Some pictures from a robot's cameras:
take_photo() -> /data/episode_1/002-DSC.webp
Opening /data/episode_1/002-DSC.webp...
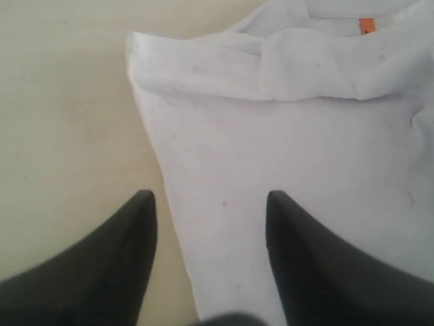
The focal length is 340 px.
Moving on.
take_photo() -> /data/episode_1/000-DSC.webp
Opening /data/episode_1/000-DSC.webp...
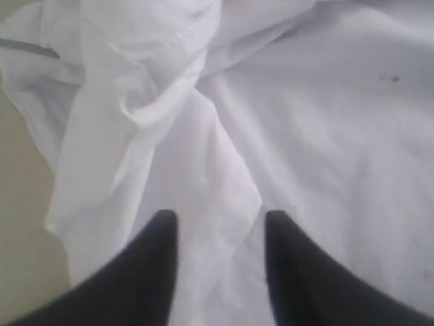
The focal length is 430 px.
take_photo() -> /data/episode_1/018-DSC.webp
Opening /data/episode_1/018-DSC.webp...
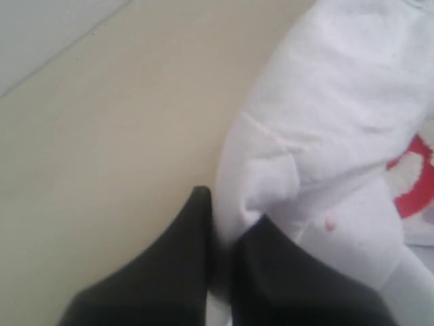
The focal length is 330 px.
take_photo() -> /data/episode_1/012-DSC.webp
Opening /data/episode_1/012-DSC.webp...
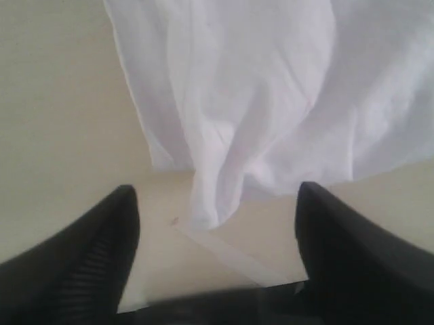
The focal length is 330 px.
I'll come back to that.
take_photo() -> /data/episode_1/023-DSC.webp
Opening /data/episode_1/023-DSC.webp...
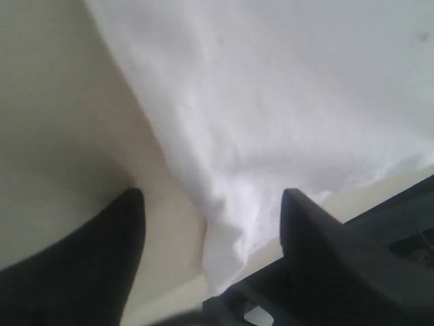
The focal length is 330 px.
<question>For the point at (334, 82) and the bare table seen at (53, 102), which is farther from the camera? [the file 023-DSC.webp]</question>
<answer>the point at (334, 82)</answer>
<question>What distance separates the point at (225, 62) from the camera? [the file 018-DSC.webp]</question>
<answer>about 27.5 cm</answer>
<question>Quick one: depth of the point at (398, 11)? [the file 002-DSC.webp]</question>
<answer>about 33.4 cm</answer>
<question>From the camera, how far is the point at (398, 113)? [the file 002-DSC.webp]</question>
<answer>about 31.1 cm</answer>
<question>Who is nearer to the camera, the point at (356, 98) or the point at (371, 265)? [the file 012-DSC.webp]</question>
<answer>the point at (371, 265)</answer>
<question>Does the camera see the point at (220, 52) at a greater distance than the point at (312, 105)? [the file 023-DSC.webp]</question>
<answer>nope</answer>
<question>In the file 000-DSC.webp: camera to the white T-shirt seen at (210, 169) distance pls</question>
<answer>about 24.4 cm</answer>
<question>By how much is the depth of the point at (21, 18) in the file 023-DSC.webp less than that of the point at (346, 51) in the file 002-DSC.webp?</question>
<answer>24.5 cm</answer>
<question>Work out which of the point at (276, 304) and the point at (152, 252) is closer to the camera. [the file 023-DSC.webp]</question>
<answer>the point at (152, 252)</answer>
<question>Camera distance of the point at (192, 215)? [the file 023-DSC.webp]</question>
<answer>about 15.2 cm</answer>
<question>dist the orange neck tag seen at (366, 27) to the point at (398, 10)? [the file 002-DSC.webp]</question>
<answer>about 4.0 cm</answer>
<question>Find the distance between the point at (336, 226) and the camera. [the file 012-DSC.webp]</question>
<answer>about 9.6 cm</answer>
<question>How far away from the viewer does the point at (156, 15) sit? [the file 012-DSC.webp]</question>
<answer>about 20.2 cm</answer>
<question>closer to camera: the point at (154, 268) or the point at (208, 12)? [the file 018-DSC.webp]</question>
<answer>the point at (154, 268)</answer>
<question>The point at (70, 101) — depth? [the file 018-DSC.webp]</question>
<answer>about 30.2 cm</answer>
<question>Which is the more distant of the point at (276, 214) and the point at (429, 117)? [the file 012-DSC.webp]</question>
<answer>the point at (276, 214)</answer>
